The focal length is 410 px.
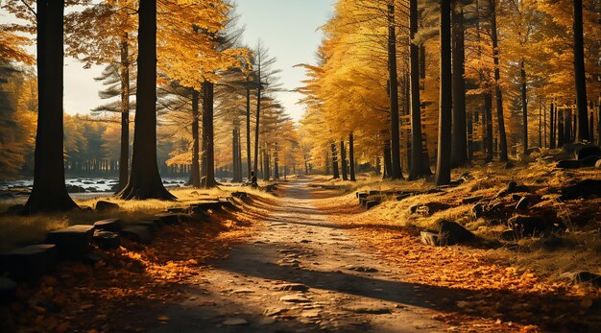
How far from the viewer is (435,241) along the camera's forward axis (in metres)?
7.95

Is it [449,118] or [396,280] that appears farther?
[449,118]

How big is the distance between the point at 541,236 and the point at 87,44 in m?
14.6

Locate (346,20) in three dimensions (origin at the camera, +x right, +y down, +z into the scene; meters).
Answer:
(2.16, -6.92, 19.39)

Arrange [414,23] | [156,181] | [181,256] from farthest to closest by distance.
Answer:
[414,23] > [156,181] > [181,256]

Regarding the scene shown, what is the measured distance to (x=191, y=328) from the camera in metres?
3.78

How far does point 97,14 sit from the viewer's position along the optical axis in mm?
12797

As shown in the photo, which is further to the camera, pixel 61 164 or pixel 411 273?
pixel 61 164

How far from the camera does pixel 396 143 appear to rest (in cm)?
2112

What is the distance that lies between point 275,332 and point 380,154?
24.9 meters

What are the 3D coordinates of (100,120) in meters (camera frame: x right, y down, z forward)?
(-11.92, -2.74, 24.34)

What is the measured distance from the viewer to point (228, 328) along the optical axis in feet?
12.3

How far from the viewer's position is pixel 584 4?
18.6m

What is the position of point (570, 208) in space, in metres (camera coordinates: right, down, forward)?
(4.92, 0.77, 7.44)

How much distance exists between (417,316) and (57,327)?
3.43 metres

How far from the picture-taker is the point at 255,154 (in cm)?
3216

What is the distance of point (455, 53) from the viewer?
788 inches

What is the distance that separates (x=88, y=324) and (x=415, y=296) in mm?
3548

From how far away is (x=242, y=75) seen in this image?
90.4 ft

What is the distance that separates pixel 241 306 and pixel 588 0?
22402 millimetres

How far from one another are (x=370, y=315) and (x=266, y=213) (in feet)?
37.3

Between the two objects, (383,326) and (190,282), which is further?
(190,282)

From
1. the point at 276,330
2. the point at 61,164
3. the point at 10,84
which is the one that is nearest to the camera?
the point at 276,330
